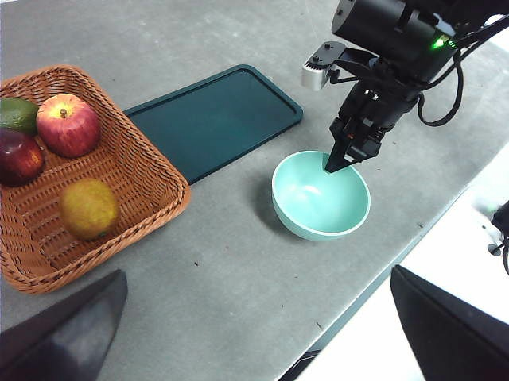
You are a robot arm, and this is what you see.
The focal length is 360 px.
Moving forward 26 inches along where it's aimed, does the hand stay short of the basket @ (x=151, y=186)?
No
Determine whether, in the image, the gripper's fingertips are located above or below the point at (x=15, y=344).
Above
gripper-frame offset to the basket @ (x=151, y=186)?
Left: 136 millimetres, down: 80 millimetres and forward: 316 millimetres
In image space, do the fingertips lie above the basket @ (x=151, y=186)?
No
